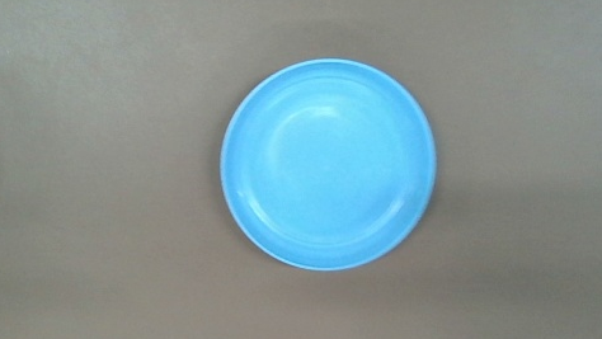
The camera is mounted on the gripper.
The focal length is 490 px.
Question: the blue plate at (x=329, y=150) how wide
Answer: Roughly 20.2 cm.

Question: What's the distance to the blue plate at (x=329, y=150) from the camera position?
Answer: Its depth is about 47.5 cm.

